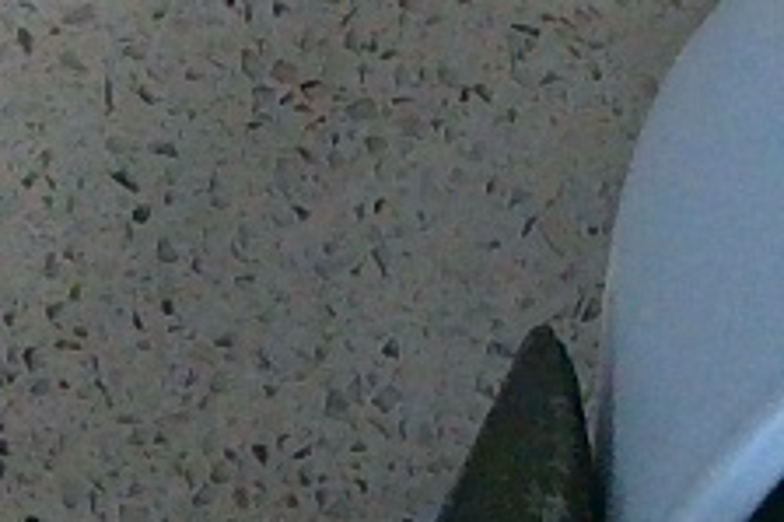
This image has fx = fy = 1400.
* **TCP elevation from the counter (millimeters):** 64
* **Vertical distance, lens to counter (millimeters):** 161
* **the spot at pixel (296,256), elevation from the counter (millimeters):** 0
